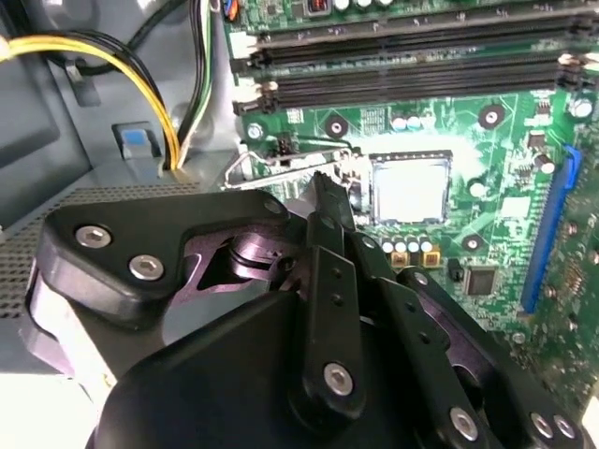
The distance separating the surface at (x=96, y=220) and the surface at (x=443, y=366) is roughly 0.081 m.
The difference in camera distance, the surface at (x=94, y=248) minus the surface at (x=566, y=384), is -0.116 m.
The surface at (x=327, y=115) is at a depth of 0.189 m.
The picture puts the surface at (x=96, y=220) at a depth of 0.077 m.
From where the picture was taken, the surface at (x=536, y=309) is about 0.217 m away.
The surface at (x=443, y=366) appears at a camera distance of 0.081 m.
